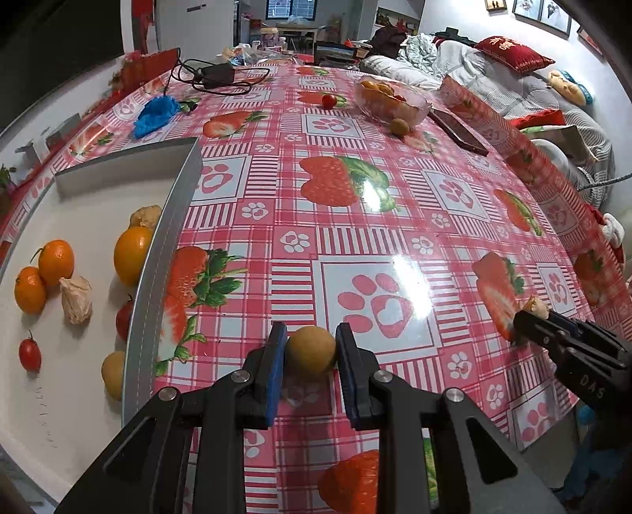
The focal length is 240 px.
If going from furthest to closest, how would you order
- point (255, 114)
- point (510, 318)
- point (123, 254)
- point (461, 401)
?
point (255, 114), point (510, 318), point (123, 254), point (461, 401)

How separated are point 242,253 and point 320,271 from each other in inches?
2.04

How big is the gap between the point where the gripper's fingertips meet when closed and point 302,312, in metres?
0.013

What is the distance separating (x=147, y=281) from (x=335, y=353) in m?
0.099

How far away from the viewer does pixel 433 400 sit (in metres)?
0.064

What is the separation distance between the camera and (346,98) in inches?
13.63

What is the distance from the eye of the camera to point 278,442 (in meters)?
0.096

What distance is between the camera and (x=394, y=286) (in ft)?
0.491

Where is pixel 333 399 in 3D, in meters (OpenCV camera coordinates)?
(0.012, 0.066, 0.111)

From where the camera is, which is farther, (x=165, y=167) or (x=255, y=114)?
(x=255, y=114)

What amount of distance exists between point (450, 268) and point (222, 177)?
0.667 feet

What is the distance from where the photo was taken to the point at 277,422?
0.101 m

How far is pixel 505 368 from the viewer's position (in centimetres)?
12.0

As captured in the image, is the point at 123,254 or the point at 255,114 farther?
the point at 255,114

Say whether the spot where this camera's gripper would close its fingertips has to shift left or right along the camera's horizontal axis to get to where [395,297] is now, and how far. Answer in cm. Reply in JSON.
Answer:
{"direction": "right", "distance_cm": 5.4}

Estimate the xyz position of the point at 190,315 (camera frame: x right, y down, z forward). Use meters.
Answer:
(-0.070, 0.026, 0.127)

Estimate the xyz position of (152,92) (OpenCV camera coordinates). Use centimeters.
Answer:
(-34.3, -38.6, 33.6)

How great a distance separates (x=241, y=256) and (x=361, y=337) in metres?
0.089

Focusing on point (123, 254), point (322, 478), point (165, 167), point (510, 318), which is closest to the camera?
point (322, 478)

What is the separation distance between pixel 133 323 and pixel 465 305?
0.654 ft

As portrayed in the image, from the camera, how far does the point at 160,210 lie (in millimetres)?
142

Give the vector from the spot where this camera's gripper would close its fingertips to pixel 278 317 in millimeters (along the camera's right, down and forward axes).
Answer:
(-17, -8, 2)

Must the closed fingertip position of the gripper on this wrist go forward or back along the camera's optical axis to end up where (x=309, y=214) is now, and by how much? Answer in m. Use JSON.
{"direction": "forward", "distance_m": 0.047}

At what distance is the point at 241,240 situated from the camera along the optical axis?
0.519ft

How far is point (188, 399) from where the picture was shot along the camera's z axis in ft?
0.214

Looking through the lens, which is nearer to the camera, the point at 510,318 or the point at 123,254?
the point at 123,254

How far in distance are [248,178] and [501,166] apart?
424mm
